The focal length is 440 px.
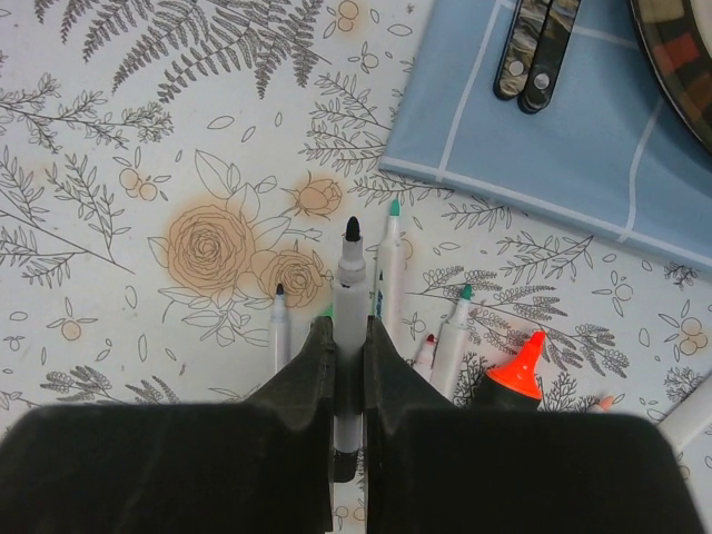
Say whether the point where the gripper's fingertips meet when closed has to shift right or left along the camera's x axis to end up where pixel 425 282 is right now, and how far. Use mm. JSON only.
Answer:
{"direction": "right", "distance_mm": 33}

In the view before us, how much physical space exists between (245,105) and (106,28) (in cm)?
7.1

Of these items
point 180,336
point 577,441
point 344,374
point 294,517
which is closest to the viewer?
point 577,441

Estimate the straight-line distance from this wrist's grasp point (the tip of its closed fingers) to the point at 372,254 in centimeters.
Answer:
6.0

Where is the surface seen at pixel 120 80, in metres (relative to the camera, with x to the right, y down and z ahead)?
(-0.106, -0.086, 0.195)

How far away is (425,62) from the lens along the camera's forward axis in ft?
0.618

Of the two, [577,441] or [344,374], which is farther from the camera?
[344,374]

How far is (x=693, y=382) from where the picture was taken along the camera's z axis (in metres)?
0.206

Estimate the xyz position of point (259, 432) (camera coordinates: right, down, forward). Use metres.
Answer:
(-0.008, 0.014, 0.037)

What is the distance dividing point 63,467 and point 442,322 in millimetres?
183

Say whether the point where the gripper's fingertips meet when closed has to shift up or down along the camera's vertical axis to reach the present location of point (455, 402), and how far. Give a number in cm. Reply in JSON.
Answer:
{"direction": "down", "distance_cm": 4.3}

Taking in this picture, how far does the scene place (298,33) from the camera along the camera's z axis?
7.62 inches

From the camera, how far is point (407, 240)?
0.661 feet

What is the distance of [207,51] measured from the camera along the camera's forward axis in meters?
0.194

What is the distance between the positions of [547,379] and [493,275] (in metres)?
0.057

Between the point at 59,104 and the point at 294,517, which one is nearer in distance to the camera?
the point at 294,517

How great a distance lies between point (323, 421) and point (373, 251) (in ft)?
0.464

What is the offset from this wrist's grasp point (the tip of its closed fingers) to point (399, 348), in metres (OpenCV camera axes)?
(0.022, 0.017, 0.056)

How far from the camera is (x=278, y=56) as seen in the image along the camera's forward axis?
0.194m

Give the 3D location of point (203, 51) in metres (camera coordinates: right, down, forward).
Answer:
(-0.069, -0.099, 0.194)

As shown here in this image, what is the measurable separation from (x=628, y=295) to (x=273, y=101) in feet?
0.612

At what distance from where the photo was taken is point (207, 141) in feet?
0.647

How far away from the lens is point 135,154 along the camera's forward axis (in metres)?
0.198

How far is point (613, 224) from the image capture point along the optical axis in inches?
7.20

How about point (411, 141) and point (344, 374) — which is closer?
point (344, 374)

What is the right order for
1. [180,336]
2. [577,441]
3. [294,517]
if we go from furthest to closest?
[180,336] → [294,517] → [577,441]

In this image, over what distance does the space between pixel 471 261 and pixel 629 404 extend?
103mm
